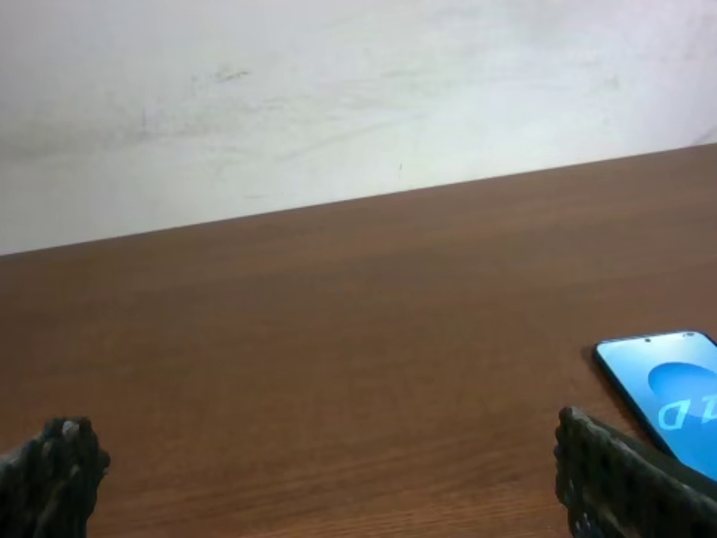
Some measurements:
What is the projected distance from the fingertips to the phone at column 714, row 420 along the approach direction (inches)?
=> roughly 5 inches
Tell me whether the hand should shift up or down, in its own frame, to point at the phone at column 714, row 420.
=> down
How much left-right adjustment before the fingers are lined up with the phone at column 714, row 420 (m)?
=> right: 0.22 metres
